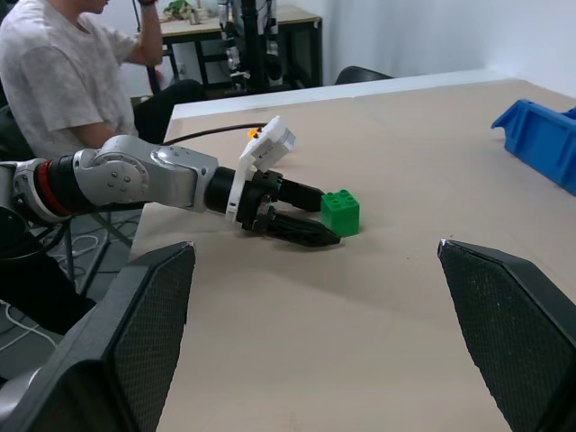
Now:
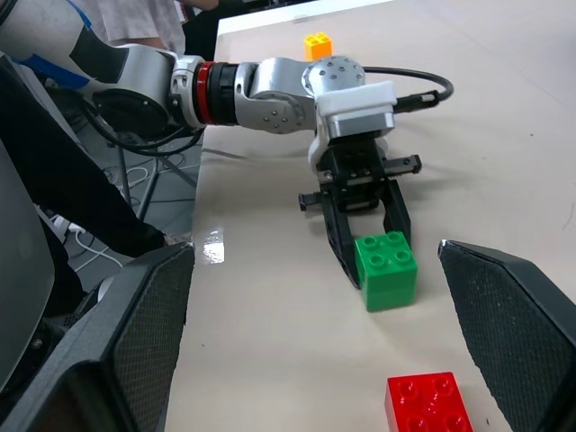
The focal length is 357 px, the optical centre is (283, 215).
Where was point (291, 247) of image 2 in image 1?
[218, 349]
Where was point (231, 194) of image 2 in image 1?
hidden
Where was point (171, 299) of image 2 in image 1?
on the gripper
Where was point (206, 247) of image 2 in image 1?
hidden
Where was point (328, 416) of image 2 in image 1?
out of view
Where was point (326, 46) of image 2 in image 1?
hidden
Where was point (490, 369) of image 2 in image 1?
on the gripper
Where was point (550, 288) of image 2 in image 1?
on the gripper
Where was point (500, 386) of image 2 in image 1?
on the gripper
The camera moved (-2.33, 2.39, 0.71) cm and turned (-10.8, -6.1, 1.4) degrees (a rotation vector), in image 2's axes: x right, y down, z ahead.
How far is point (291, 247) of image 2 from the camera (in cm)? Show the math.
In image 1: (218, 349)
Lens distortion: small
Without the rotation = (218, 349) rotated by (10.8, 6.1, -1.4) degrees = (261, 276)
Disparity in x = 261 - 291 = -30 px
Pixels from centre = 261 - 283 = -22 px
Depth = (focal length × move right - pixels from centre × move ahead) / disparity = (357 × (-2.33) - (-22) × 0.71) / (-30) = (-831.81 - (-15.62)) / (-30) = -816.19 / (-30) = 27.2 cm
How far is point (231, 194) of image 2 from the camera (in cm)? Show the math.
In image 1: hidden, so can't triangulate
Estimated depth ≈ 33.1 cm
